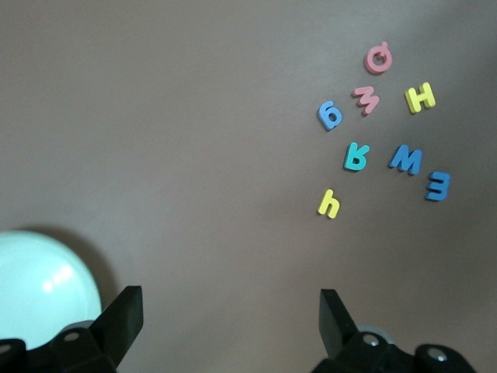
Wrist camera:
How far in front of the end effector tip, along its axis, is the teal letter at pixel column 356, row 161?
0.238 m

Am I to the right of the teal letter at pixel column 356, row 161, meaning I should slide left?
no

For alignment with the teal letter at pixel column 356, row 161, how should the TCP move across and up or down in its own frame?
0.148 m right, 0.079 m up

